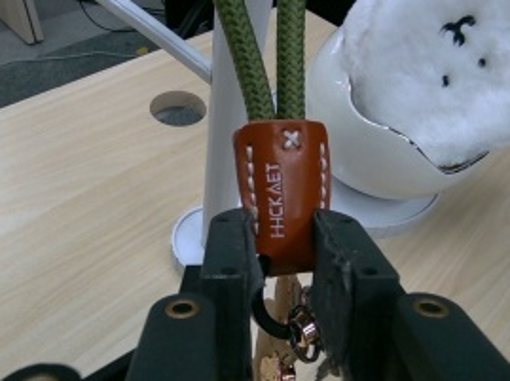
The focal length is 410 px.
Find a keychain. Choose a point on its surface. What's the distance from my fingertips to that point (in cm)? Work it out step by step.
Where the fingertips would meet: at (283, 241), depth: about 11.4 cm
Keychain: at (279, 188), depth: about 9.5 cm
Ahead = object depth - fingertip depth = 9.5 - 11.4 = -1.9 cm
Right of the fingertips: about -0.2 cm
Down from the fingertips: about -1.3 cm
Distance = sqrt(ahead^2 + right^2 + down^2) = sqrt((-1.9)^2 + (-0.2)^2 + (-1.3)^2) = 2.3 cm
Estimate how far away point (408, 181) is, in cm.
25.7
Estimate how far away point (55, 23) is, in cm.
156.8
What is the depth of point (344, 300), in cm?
7.7
